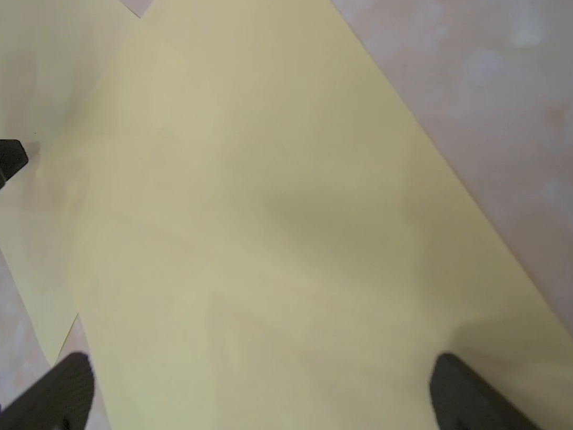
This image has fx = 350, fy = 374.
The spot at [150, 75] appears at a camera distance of 6.2 inches.
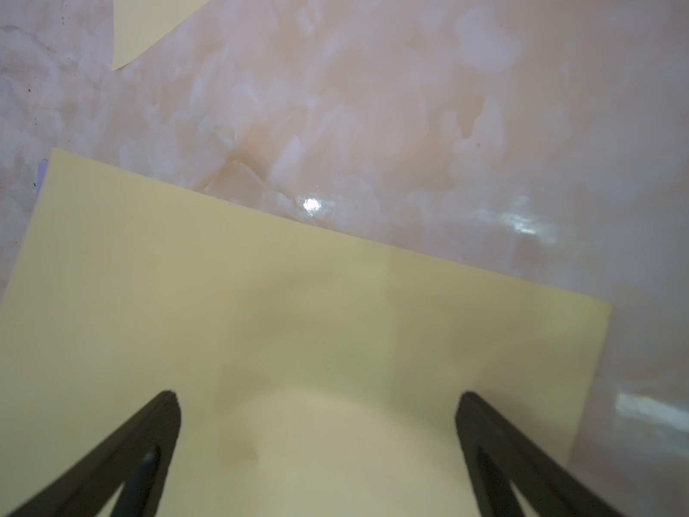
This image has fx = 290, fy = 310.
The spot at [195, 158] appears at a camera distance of 6.5 inches.
